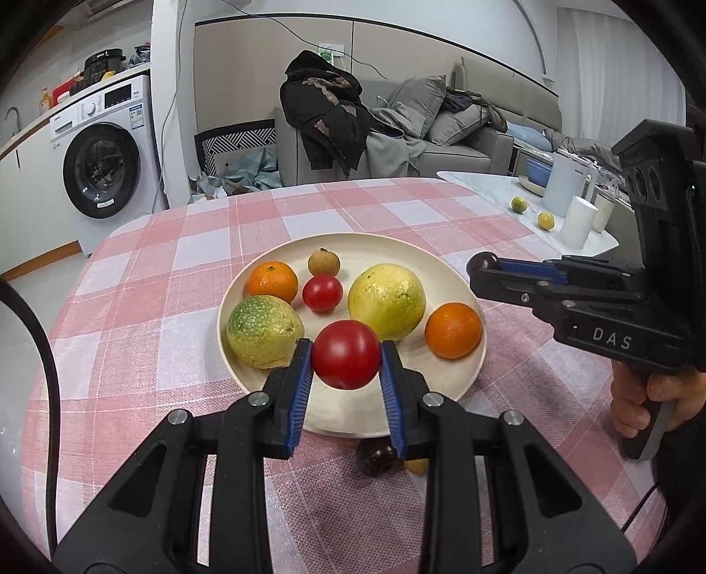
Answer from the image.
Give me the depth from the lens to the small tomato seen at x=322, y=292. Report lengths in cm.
20.4 centimetres.
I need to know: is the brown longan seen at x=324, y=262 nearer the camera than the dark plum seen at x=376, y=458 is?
No.
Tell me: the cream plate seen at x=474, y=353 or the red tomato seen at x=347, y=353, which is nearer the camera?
The red tomato.
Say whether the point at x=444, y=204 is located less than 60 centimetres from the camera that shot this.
Yes.
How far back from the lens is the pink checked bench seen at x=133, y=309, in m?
0.204 metres.
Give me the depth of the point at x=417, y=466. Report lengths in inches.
4.6 inches.
